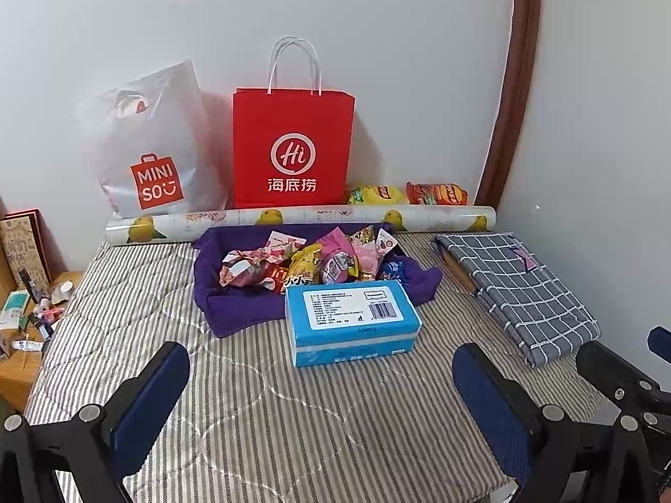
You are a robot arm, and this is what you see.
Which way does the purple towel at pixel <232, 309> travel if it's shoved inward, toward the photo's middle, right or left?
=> Right
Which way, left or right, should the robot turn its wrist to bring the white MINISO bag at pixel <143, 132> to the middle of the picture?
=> Left
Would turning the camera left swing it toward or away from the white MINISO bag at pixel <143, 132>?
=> Toward
